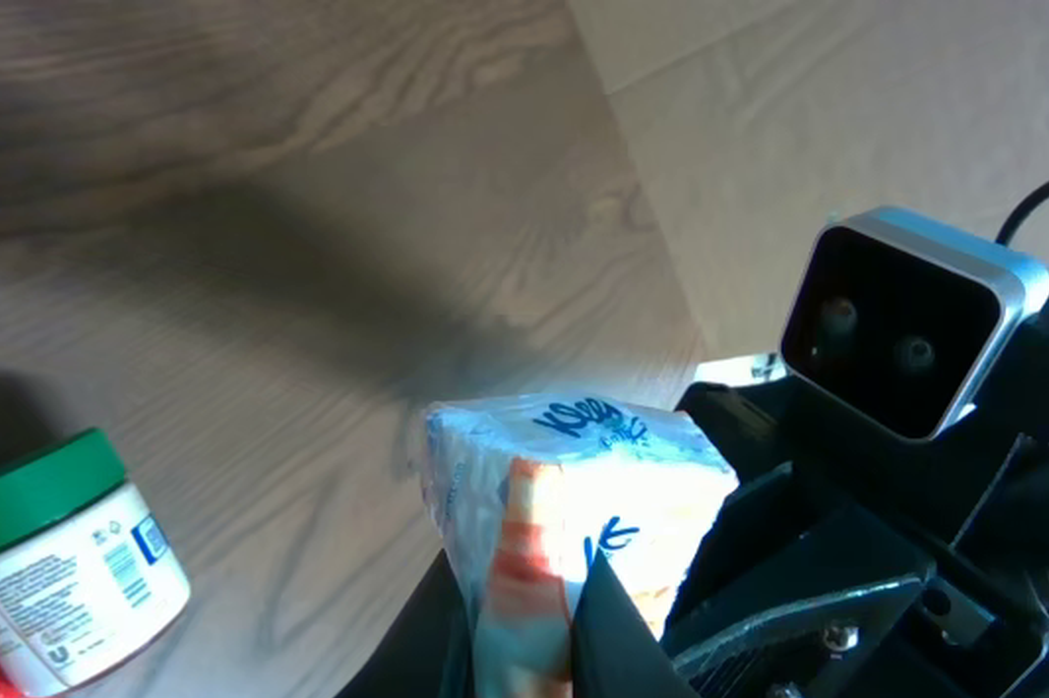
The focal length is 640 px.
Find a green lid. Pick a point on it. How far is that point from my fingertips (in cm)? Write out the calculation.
Where the fingertips would meet: at (501, 580), depth ≈ 9.5 cm
Green lid: at (32, 494), depth ≈ 22.8 cm
Forward = object depth - fingertip depth = 22.8 - 9.5 = 13.3 cm
Right of the fingertips ≈ -17.1 cm
Down from the fingertips ≈ 1.7 cm
Total distance = sqrt(forward^2 + right^2 + down^2) = sqrt(13.3^2 + (-17.1)^2 + 1.7^2) = 21.7 cm
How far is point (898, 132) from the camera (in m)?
0.706
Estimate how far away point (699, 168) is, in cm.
80.9
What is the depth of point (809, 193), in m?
0.773
